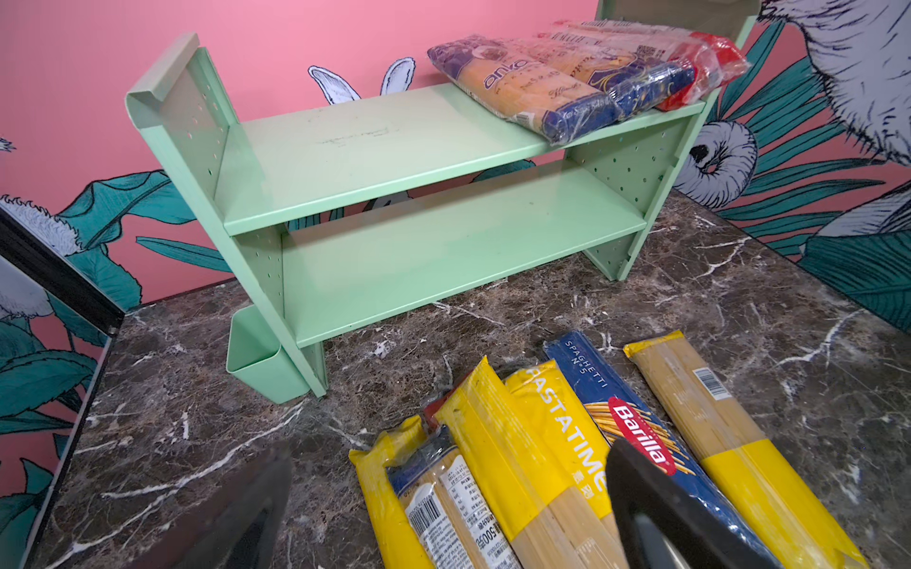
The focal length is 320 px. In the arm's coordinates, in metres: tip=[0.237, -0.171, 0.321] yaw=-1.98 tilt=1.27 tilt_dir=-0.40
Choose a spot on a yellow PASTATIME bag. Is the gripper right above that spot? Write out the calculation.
Yellow PASTATIME bag: at (394, 522)
Where the gripper would land: below the picture
Gap right in the picture ≈ -0.057 m
Gap up in the picture ≈ 0.036 m
Picture right, in the arm's axes = (cos(yaw), sin(yaw)) = (cos(-1.98), sin(-1.98)) = (-0.398, -0.917)
Picture up, in the arm's axes = (-sin(yaw), cos(yaw)) = (0.917, -0.398)
Move = gap right × picture right + gap up × picture up = -0.057 × (-0.398, -0.917) + 0.036 × (0.917, -0.398) = (0.056, 0.038) m
Goal = tip + move = (0.237, -0.171) + (0.056, 0.038) = (0.293, -0.133) m
Length of the move = √(0.056² + 0.038²) = 0.068 m
Lined up (within 0.02 m)? 0.068 ≥ 0.02, so no
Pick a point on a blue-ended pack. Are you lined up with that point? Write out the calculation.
Blue-ended pack: at (624, 417)
Where the gripper would land: below the picture
Gap right in the picture ≈ 0.196 m
Gap up in the picture ≈ 0.118 m
Picture right, in the arm's axes = (cos(yaw), sin(yaw)) = (cos(-1.98), sin(-1.98)) = (-0.398, -0.917)
Picture up, in the arm's axes = (-sin(yaw), cos(yaw)) = (0.917, -0.398)
Move = gap right × picture right + gap up × picture up = 0.196 × (-0.398, -0.917) + 0.118 × (0.917, -0.398) = (0.030, -0.227) m
Goal = tip + move = (0.237, -0.171) + (0.030, -0.227) = (0.267, -0.398) m
Length of the move = √(0.030² + (-0.227)²) = 0.229 m
Lined up (within 0.02 m)? 0.229 ≥ 0.02, so no
